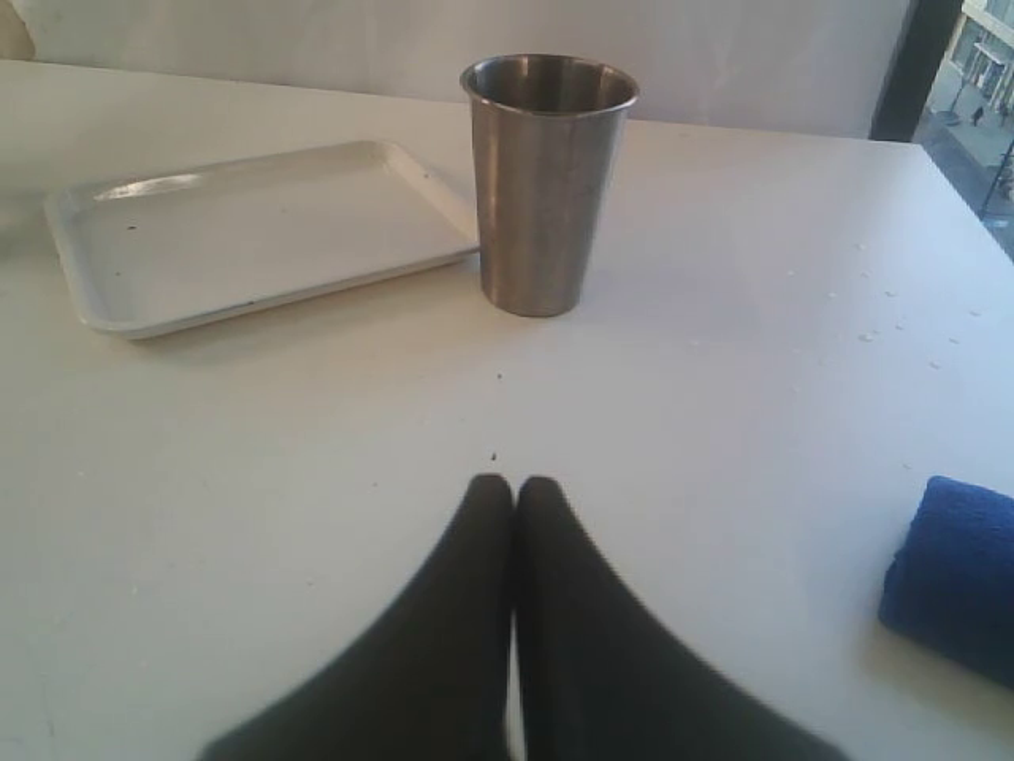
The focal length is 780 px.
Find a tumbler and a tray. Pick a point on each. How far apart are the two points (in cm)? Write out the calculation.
Tumbler: at (547, 183), depth ≈ 38.4 cm
Tray: at (252, 229), depth ≈ 52.4 cm
Difference across the image ≈ 19.0 cm
Depth difference = 52.4 - 38.4 = 14.0 cm
Distance = sqrt(difference across the image^2 + depth difference^2) = sqrt(19.0^2 + 14.0^2) = 23.6 cm
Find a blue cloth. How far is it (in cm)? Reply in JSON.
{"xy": [951, 577], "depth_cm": 27.0}
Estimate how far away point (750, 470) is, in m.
0.36
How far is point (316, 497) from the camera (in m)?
0.34
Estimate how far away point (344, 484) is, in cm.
34.5
